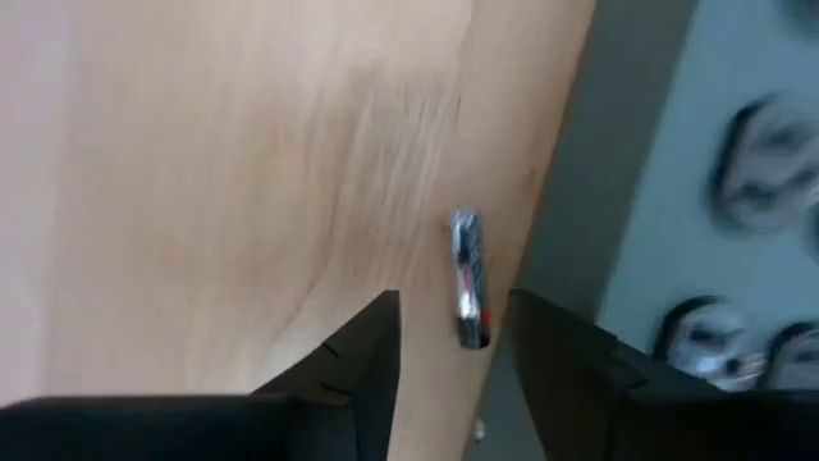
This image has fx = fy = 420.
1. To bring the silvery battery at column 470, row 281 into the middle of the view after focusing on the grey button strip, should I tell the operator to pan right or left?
left
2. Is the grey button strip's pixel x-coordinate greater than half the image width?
yes
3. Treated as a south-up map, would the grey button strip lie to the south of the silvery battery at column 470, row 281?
yes
